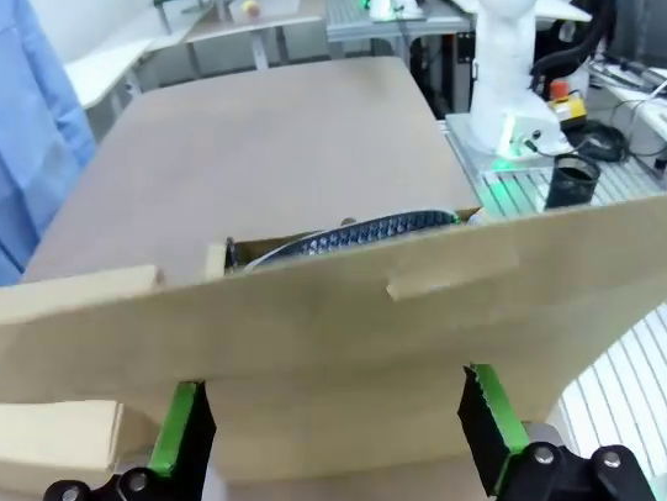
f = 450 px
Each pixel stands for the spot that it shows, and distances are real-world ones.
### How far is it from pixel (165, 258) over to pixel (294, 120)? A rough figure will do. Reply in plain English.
Close to 34 centimetres.

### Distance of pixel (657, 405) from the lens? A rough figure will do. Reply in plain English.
That's 43 centimetres.

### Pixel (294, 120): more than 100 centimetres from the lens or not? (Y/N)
N

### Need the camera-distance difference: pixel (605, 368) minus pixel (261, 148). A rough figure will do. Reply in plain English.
That's about -17 centimetres.

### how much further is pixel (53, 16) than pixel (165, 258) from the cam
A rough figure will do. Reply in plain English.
It's 169 centimetres deeper.

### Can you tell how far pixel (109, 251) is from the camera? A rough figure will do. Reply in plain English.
Maybe 51 centimetres.

